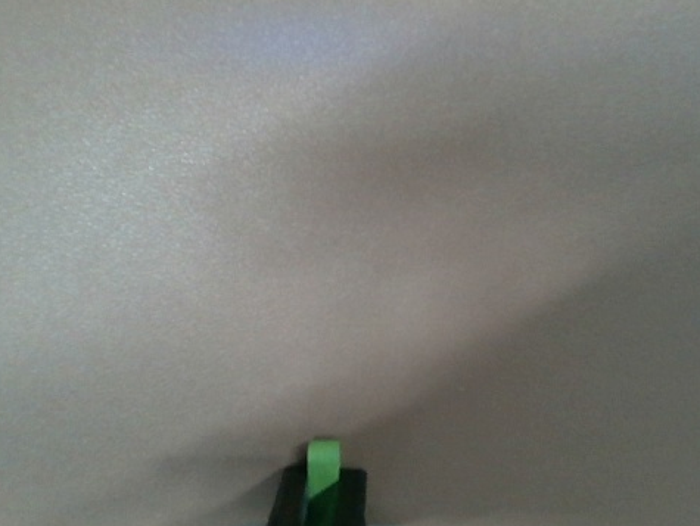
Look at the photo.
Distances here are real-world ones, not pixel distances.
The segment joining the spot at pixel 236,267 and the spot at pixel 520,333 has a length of 7.5 cm.
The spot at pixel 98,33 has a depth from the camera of 13.9 cm.
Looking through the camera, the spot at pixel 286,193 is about 14.2 cm away.
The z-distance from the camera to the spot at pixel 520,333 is 14.4 cm.
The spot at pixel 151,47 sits 13.9 cm from the camera.
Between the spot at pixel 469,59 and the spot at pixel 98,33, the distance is 8.8 cm.
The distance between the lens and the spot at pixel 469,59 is 13.4 cm.
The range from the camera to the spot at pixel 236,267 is 14.6 cm.
